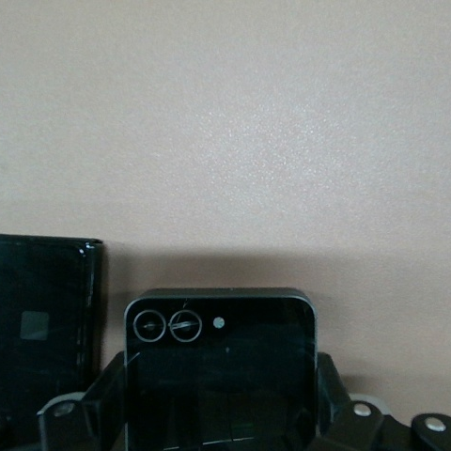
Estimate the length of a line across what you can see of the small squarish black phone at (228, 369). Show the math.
Actual size ≈ 6.8 cm
Endpoints: (127, 369), (315, 369)
Size in pixels = 315 − 127 = 188 px
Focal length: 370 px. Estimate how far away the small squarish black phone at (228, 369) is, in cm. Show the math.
Distance = focal length × actual size / size in pixels = 370 × 6.8 / 188 = 13.4 cm
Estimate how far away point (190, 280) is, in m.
0.147
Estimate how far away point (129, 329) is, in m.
0.130
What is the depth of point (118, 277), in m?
0.147
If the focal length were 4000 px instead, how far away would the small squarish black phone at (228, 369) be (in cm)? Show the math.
Distance = focal length × actual size / size in pixels = 4000 × 6.8 / 188 = 144.7 cm
